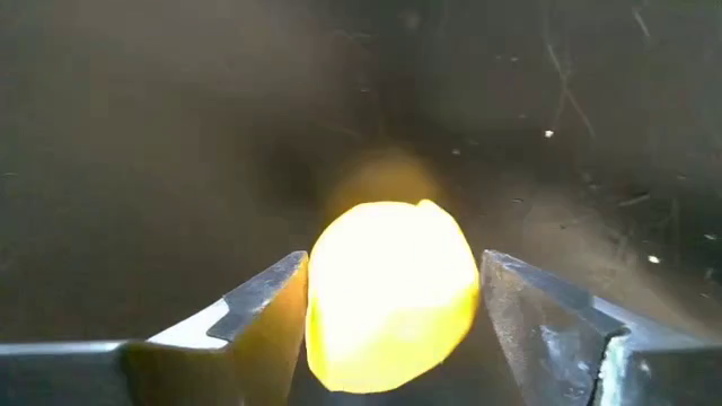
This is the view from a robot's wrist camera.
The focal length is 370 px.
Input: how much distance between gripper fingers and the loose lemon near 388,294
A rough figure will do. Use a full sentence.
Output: The loose lemon near 388,294 is located 1 centimeter from the end effector's fingertips.
